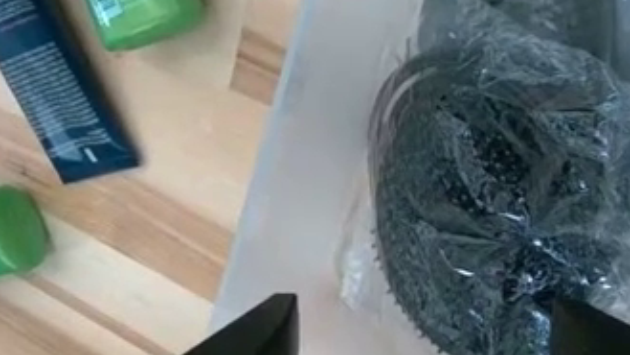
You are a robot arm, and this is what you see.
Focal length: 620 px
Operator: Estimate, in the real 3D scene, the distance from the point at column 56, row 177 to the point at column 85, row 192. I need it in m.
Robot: approx. 0.016 m
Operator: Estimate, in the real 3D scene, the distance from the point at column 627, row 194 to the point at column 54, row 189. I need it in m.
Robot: approx. 0.242 m
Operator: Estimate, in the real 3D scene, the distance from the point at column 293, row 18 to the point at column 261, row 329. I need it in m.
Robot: approx. 0.144 m
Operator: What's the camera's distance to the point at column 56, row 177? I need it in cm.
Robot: approx. 28.4 cm
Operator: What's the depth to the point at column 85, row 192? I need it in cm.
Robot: approx. 27.9 cm
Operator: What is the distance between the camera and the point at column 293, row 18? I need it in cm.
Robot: approx. 21.3 cm
